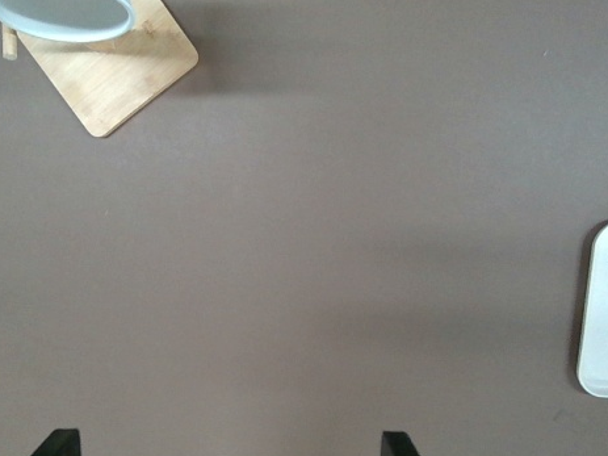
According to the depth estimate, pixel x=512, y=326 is 64.2 cm from the camera.
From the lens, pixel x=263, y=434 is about 65.0 cm away.
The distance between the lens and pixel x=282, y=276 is 63.0 cm.
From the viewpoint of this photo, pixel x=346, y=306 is 63.5 cm away.
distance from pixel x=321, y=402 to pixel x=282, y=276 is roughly 17.3 cm
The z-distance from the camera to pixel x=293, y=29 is 60.2 cm.
